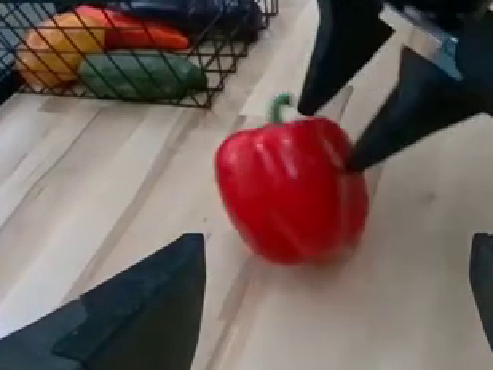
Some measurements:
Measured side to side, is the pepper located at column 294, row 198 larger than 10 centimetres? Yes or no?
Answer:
no
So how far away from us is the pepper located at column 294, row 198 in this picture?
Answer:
Close to 26.9 centimetres.
